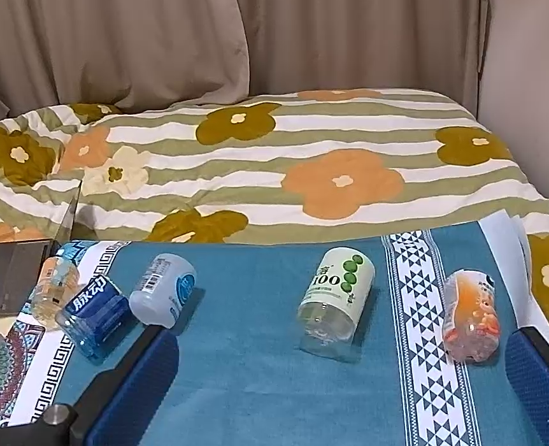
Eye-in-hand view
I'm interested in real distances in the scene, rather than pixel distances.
Query: Let me check the distance from pixel (470, 192) to pixel (453, 144). Reply in plain English.
Result: roughly 246 mm
Query: Let me check the distance from pixel (439, 50) to pixel (83, 371). Reply in plain English.
Result: roughly 1558 mm
Query: Let me check the distance from pixel (344, 27) to pixel (123, 232). Reply in plain English.
Result: roughly 1067 mm
